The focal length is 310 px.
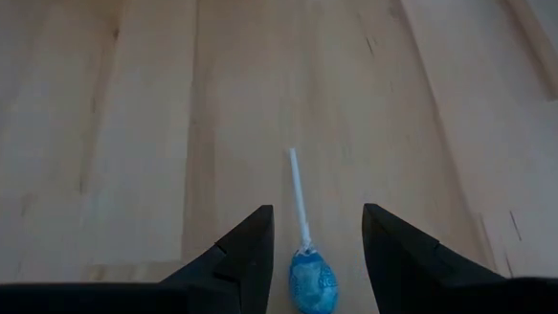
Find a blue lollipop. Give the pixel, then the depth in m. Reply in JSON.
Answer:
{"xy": [313, 282], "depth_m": 0.120}

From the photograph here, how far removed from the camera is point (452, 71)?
19.0cm

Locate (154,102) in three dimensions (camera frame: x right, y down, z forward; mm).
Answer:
(-68, -30, 170)

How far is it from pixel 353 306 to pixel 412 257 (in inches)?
3.00

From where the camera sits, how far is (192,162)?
156 millimetres

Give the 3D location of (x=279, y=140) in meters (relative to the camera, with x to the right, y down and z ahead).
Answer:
(0.000, -0.009, 0.164)

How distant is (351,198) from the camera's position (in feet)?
0.496

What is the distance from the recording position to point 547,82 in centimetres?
19.0

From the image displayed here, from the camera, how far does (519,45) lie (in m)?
0.202

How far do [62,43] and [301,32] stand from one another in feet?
0.473

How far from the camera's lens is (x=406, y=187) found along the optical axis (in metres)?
0.155

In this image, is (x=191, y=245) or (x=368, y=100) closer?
(x=191, y=245)

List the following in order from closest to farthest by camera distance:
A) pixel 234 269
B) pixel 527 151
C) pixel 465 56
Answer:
pixel 234 269
pixel 527 151
pixel 465 56

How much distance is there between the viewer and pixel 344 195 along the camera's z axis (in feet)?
0.498

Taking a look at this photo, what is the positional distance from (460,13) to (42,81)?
0.266 meters

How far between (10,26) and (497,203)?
11.56 inches

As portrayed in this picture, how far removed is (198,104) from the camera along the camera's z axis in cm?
17.1

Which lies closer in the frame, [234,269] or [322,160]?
[234,269]
